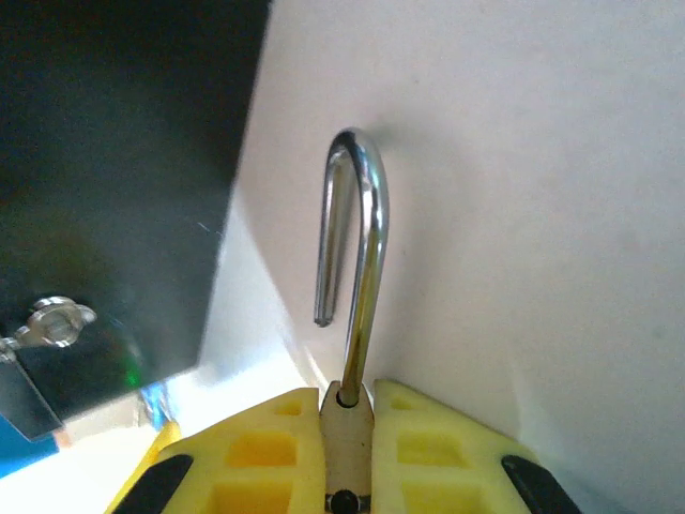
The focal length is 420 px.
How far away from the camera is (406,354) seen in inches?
3.29

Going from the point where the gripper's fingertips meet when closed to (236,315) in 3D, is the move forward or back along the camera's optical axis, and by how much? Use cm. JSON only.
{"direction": "forward", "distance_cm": 7.0}

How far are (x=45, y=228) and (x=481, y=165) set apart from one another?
0.10m

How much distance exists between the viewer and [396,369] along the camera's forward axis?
3.44 inches

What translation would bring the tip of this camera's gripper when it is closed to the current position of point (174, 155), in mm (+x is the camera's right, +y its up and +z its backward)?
(-44, 60, -15)

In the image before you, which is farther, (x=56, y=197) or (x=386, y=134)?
(x=56, y=197)

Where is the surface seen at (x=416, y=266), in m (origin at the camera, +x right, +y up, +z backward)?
(0.013, -0.002, -0.074)

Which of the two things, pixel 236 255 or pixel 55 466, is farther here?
pixel 55 466

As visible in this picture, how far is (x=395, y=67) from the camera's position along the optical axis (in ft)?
0.21

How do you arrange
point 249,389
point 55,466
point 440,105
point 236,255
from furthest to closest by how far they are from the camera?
point 55,466 → point 249,389 → point 236,255 → point 440,105

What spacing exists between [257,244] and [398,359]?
6.1cm

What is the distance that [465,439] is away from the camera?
70 millimetres

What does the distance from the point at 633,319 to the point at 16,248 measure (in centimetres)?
12.8

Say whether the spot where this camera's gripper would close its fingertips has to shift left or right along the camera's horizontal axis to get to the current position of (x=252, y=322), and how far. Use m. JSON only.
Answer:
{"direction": "left", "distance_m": 0.033}

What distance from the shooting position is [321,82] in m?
0.08

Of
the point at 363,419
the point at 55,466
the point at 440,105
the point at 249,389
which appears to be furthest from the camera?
the point at 55,466

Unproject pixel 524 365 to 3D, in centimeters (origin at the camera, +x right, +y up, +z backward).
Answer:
(2.7, -1.6, -6.1)

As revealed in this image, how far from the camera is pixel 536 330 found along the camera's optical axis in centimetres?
5.8

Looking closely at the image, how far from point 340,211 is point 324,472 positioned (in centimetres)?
4.7

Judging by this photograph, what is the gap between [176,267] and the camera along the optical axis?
0.494 ft

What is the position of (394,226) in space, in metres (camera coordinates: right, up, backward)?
(0.010, 0.005, -0.076)

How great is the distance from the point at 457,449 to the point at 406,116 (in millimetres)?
55

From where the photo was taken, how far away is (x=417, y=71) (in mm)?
62

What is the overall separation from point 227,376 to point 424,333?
0.488 feet

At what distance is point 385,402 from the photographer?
0.08 metres

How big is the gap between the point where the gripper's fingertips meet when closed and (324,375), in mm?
22

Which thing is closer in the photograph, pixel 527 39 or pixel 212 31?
pixel 527 39
